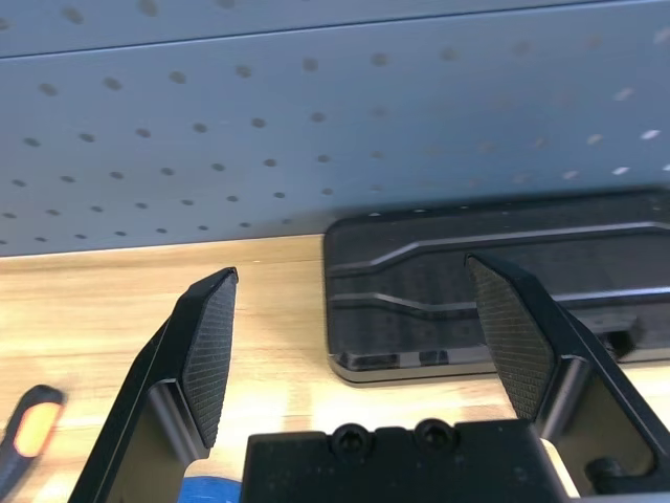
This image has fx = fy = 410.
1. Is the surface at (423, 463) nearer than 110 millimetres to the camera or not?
yep
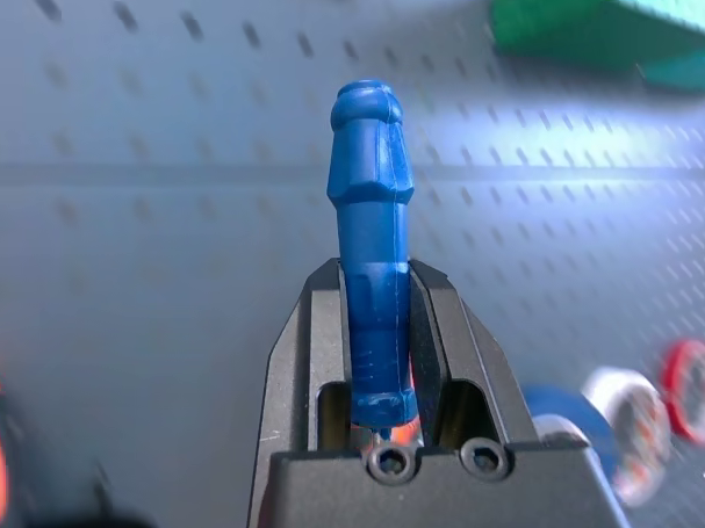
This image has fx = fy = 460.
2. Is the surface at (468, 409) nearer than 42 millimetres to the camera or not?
nope
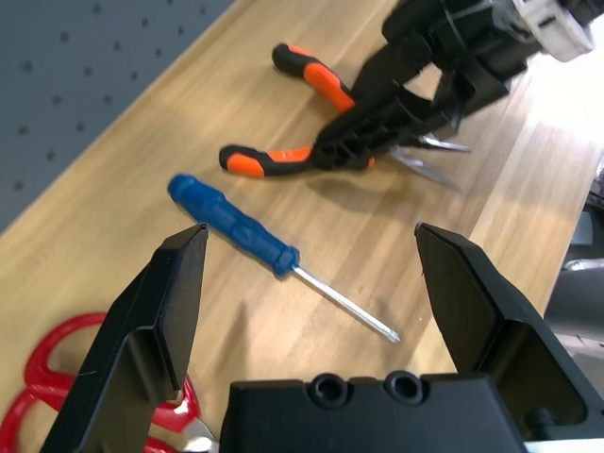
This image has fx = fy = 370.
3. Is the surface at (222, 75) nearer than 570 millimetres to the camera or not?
yep
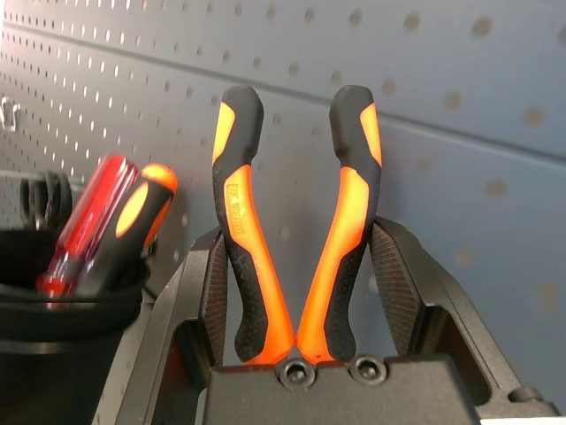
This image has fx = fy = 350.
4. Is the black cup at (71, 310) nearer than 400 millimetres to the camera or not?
yep
